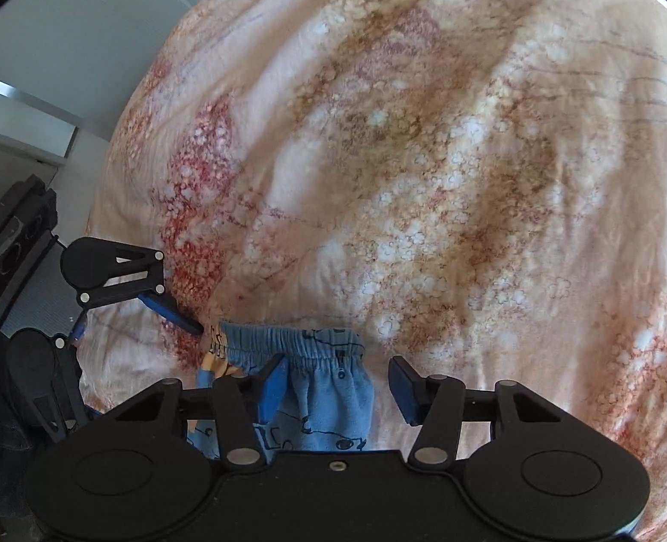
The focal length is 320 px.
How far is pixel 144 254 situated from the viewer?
22.0 centimetres

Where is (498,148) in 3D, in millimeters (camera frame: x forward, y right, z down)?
(132, 79, -60)

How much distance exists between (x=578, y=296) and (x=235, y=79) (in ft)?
0.917

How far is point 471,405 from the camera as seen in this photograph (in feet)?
0.281

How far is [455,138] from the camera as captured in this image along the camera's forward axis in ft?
0.457

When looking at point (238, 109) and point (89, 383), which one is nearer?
point (238, 109)

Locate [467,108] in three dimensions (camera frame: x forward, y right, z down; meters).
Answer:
(0.135, 0.066, -0.082)

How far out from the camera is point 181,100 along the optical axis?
0.830 feet

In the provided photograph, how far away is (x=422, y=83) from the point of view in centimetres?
15.0

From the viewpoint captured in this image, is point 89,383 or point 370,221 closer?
point 370,221

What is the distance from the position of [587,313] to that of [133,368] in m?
0.363

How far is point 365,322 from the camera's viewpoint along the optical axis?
16.5 cm

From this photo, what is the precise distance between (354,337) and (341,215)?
2.62 inches

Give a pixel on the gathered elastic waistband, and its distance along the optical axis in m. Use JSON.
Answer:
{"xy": [300, 340], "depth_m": 0.142}

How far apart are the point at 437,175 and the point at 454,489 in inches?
5.35

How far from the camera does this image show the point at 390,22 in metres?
0.158

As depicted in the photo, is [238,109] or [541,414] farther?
[238,109]

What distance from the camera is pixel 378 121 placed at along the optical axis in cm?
16.4
